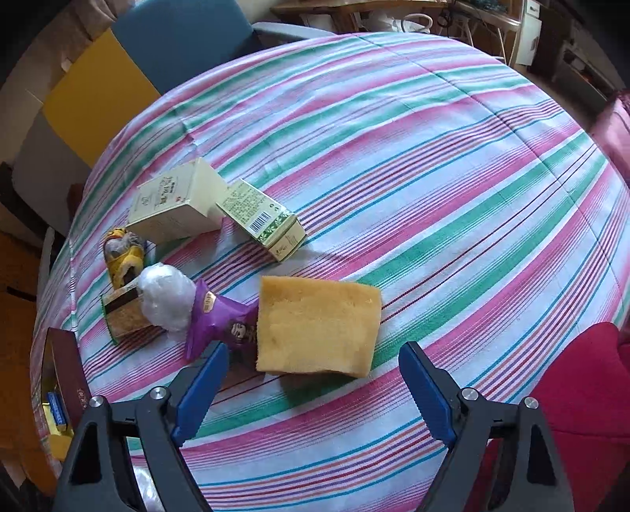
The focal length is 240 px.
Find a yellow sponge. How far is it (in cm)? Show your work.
Location: (314, 324)
Edge pixels: (257, 323), (377, 331)
Size in pixels = √((377 − 257)² + (331 − 323)²) = 120 px
Real size ≈ 6.8 cm
Distance from the camera = focal length × real size / size in pixels = 240 × 6.8 / 120 = 13.6 cm
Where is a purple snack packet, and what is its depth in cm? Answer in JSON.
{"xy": [217, 319], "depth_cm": 14.1}
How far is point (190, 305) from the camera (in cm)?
15.1
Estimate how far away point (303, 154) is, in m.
0.212
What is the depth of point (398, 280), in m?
0.157
